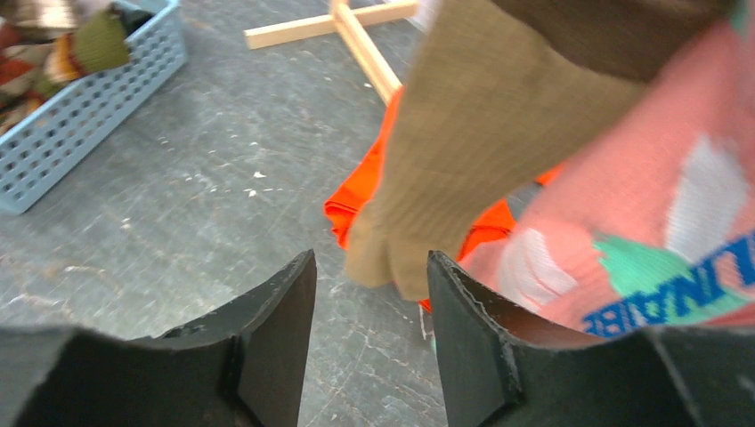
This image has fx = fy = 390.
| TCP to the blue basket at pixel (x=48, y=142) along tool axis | 20.4 cm |
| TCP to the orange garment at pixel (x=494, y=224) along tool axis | 15.9 cm |
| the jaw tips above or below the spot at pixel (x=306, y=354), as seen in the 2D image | above |
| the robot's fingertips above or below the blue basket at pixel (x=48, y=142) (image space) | below |
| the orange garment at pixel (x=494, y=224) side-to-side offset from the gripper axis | 12.3 cm to the right |
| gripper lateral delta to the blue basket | 31.4 cm to the left |
